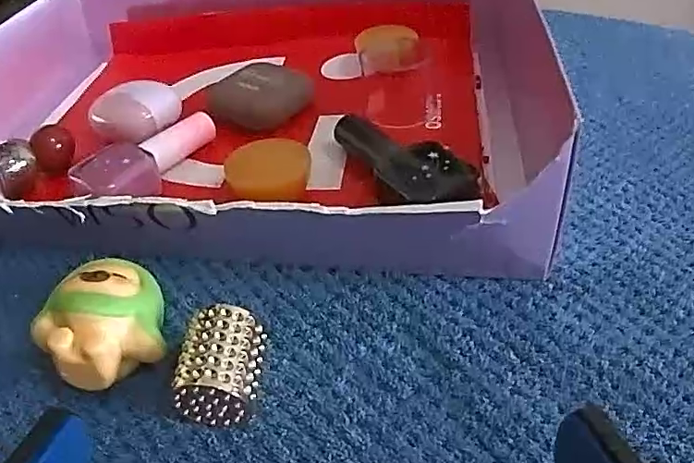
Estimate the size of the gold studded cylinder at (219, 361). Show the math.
Real size ≈ 3.8 cm
Opposite edges: (206, 425), (232, 305)
Size in the image = √((232 − 206)² + (425 − 305)²) = 123 px
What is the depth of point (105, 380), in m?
0.166
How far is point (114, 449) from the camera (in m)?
0.163
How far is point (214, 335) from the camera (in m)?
0.166
